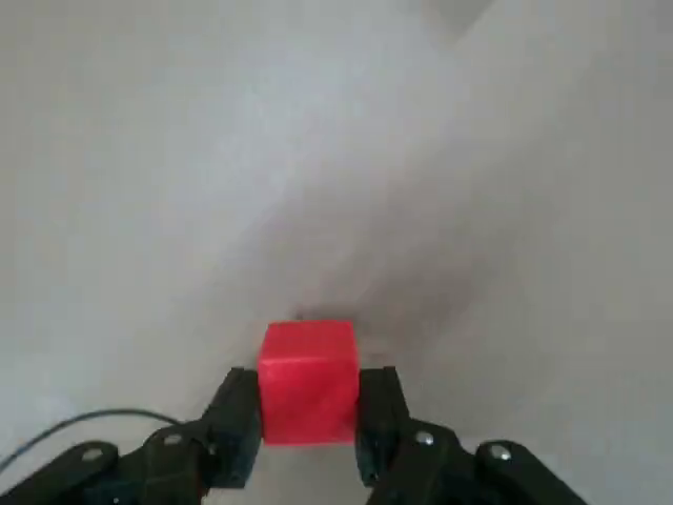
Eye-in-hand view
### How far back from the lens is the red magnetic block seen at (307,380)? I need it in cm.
12.8

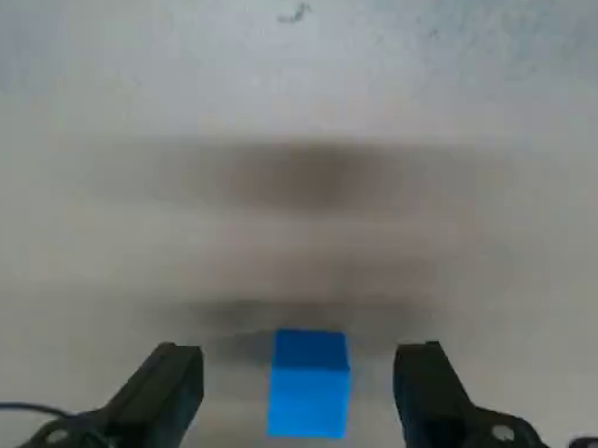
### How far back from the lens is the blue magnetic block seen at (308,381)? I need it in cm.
19.7

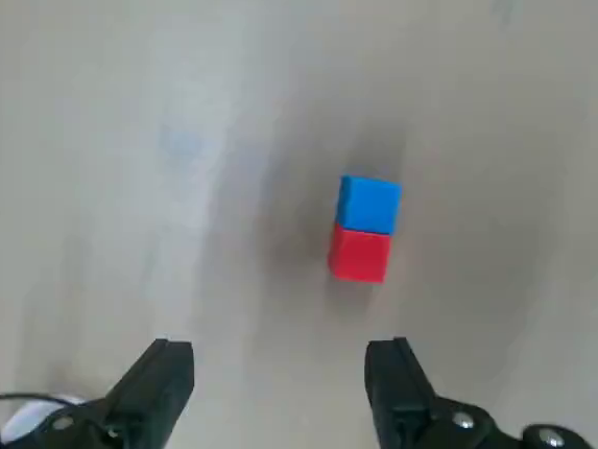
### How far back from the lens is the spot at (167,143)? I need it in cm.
28.8

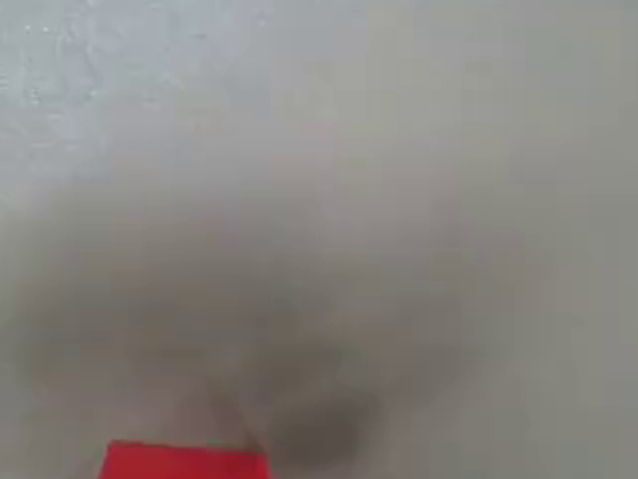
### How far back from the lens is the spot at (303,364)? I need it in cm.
16.8

